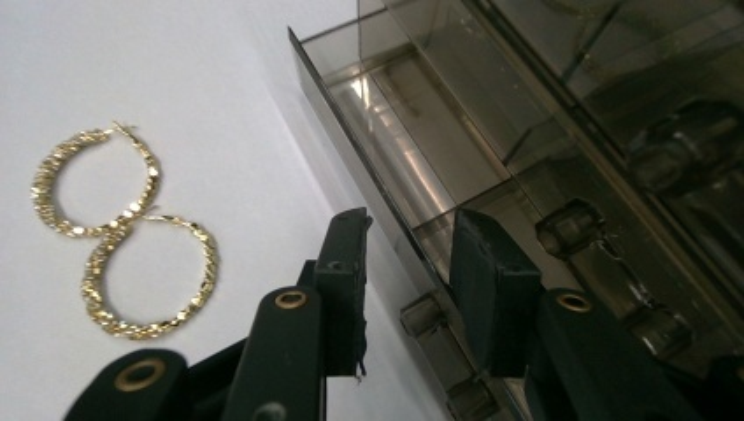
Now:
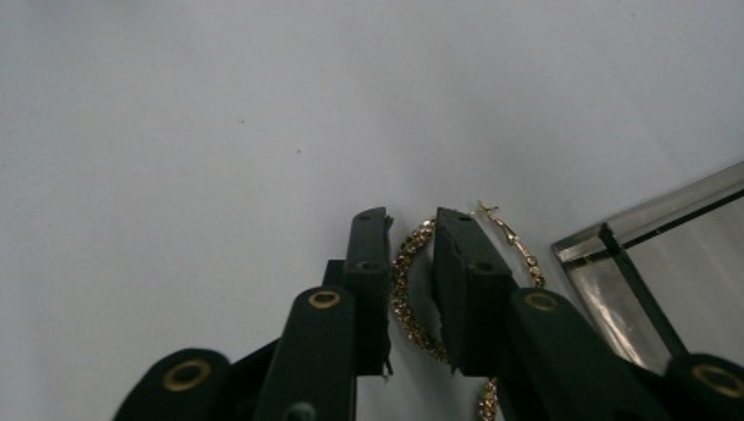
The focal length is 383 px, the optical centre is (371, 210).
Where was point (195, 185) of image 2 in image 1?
out of view
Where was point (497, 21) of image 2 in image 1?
[171, 0]
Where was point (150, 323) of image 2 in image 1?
out of view
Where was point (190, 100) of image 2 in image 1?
out of view
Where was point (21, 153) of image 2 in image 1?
out of view
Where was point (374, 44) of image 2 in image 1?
[71, 22]
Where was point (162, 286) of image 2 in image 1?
out of view
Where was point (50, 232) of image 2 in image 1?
out of view
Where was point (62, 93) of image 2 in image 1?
out of view
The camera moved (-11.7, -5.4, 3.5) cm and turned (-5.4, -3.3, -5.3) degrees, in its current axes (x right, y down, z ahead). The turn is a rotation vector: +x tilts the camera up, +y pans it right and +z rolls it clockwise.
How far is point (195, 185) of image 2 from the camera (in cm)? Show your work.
In image 1: out of view, so can't triangulate
Estimated depth ≈ 12.0 cm
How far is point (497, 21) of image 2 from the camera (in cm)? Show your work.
In image 1: (171, 0)
Lens distortion: small
Corrected for the turn = (171, 0) rotated by (5.4, 3.3, 5.3) degrees = (210, -61)
Parallax in x = 210 - 497 = -287 px
Pixels from centre = 210 - 371 = -161 px
Depth = (focal length * move right - pixels from centre * move ahead) / parallax = (383 * (-11.7) - (-161) * 3.5) / (-287) = (-4481.1 - (-563.5)) / (-287) = -3917.6 / (-287) = 13.7 cm
